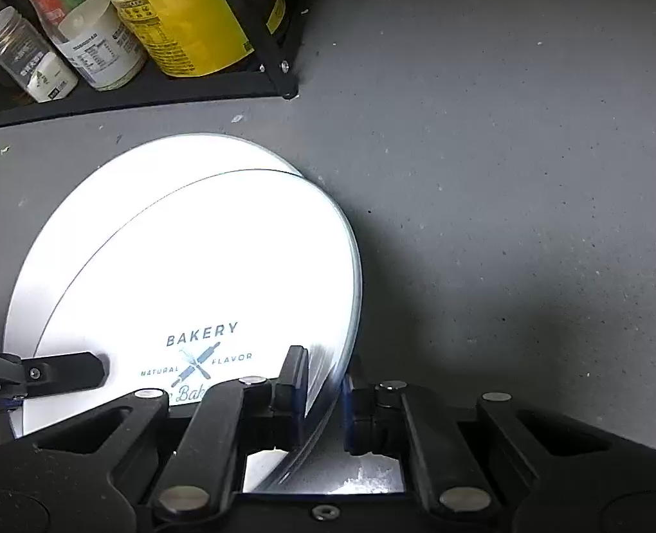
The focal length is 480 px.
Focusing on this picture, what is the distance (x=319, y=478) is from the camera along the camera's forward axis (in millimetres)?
206

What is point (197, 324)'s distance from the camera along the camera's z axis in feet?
0.62

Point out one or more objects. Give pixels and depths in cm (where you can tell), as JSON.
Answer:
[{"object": "black wire rack", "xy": [249, 79]}, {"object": "larger plate", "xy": [56, 259], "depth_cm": 22.1}]

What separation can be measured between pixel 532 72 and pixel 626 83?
6.0 cm

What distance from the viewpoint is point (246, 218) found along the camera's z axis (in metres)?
0.19

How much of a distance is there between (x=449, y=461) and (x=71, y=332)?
206 millimetres

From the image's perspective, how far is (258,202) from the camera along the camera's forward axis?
19.1 cm

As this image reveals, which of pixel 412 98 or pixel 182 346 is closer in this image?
pixel 182 346

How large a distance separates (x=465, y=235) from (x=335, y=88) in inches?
4.96

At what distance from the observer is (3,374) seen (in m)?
0.15

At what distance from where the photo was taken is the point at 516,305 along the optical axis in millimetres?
211

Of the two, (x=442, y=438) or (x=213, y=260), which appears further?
(x=213, y=260)

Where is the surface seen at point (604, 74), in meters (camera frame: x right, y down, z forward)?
(0.167, -0.114, 0.235)

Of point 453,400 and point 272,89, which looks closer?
point 453,400

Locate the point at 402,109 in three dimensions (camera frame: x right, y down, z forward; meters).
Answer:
(0.043, -0.090, 0.263)

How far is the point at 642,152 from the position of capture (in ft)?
0.71

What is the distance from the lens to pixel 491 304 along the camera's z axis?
214 mm

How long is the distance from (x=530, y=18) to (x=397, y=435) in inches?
11.26
